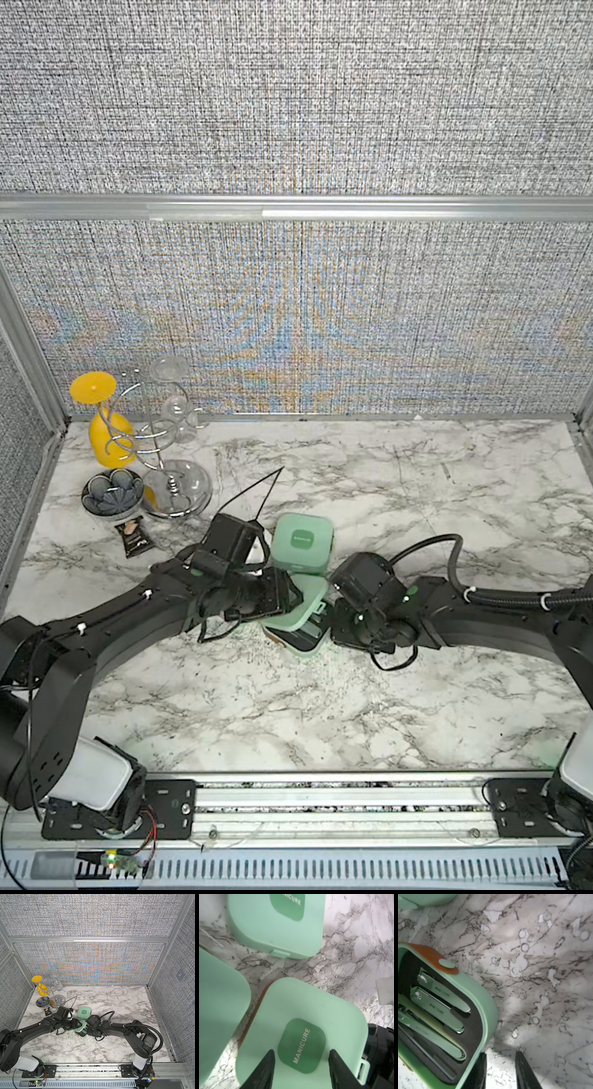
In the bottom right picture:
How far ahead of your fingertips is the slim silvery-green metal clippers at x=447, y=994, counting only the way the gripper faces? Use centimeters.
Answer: 1.8
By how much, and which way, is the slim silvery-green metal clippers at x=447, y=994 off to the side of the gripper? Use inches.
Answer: left 1.7
